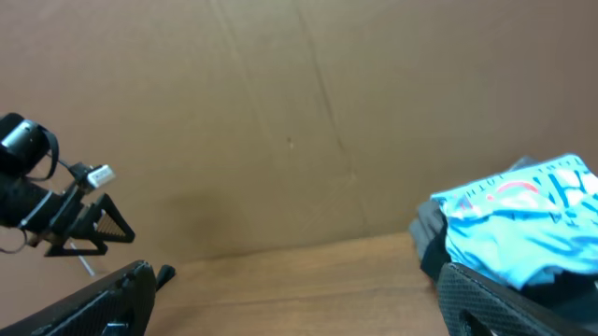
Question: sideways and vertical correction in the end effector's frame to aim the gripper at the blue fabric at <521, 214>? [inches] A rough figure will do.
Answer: Right by 11 in; down by 5 in.

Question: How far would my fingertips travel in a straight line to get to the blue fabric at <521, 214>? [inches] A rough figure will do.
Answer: 16 in.

